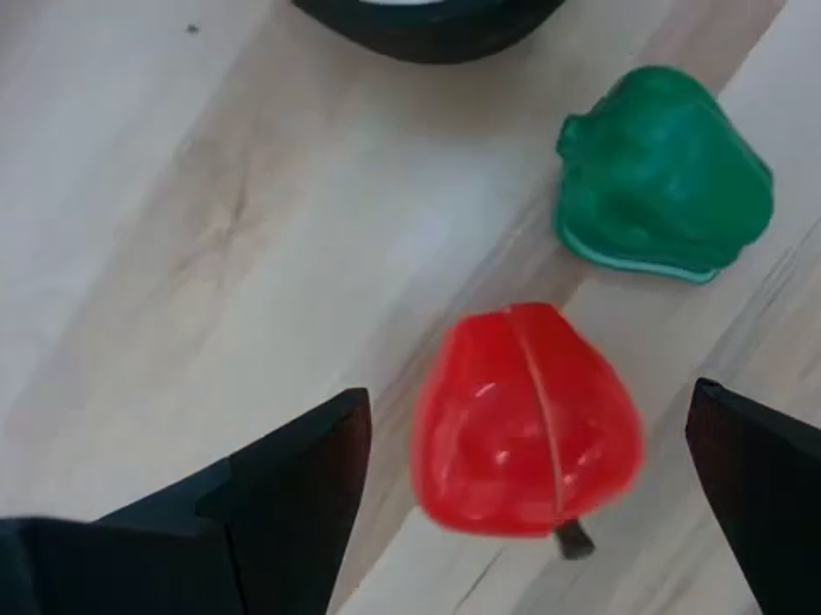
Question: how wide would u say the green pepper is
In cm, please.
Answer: ~4.8 centimetres

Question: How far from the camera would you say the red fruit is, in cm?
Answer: ~12.5 centimetres

